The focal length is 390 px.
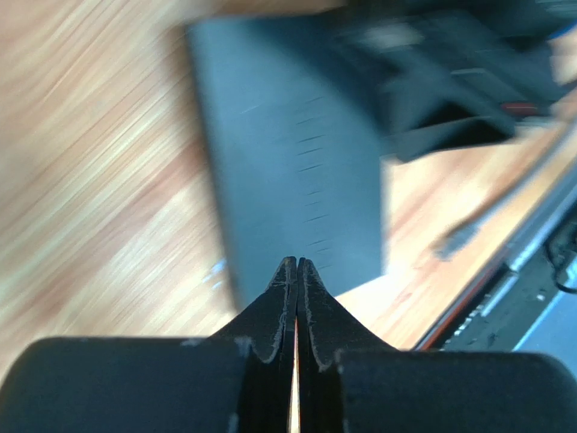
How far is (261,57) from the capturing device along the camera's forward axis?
0.558 ft

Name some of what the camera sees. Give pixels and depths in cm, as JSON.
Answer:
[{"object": "switch", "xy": [288, 153], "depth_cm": 19.0}]

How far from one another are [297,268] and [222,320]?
0.119 meters

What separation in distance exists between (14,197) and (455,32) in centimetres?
17.9

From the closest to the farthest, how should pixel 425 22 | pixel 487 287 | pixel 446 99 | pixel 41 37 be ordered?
pixel 425 22
pixel 41 37
pixel 446 99
pixel 487 287

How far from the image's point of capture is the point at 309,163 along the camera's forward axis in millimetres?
197

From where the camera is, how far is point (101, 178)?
0.578 ft

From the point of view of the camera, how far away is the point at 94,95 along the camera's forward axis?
16.4 centimetres

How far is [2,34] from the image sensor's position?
0.471 ft

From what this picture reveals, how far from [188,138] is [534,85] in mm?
145

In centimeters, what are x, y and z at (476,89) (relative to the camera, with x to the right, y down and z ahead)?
(7.2, -4.8, 14.6)

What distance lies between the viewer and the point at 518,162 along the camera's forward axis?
0.329 metres

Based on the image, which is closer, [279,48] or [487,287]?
[279,48]

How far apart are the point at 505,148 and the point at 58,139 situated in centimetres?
31.2

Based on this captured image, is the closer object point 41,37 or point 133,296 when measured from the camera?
point 41,37

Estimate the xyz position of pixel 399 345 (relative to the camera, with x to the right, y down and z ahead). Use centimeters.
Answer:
(9.7, 11.3, 33.6)

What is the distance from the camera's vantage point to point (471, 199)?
1.030ft

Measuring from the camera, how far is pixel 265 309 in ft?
0.312
